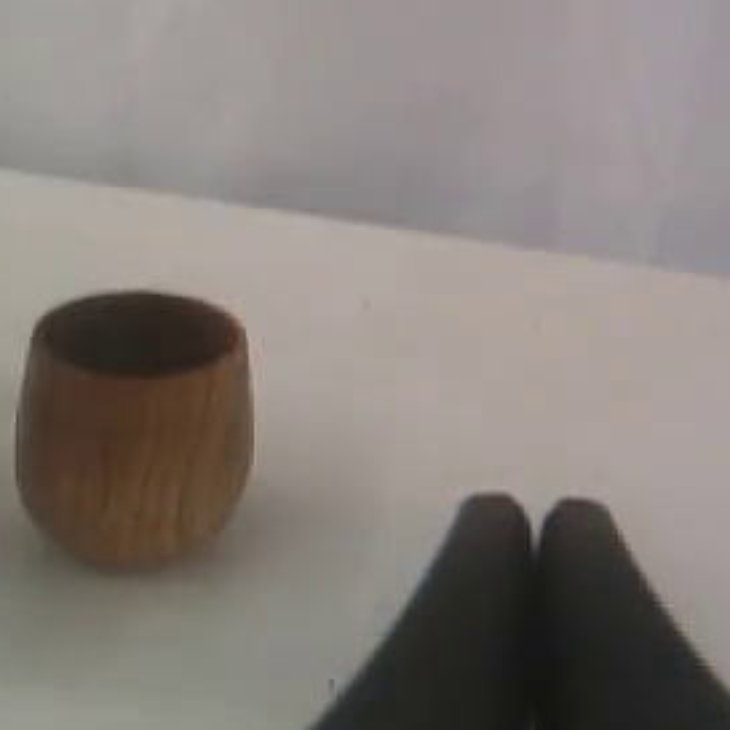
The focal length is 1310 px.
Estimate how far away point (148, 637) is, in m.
0.421
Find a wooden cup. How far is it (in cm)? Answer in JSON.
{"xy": [135, 442], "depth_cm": 41.5}
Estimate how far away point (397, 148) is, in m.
0.774
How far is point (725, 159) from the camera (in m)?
0.774
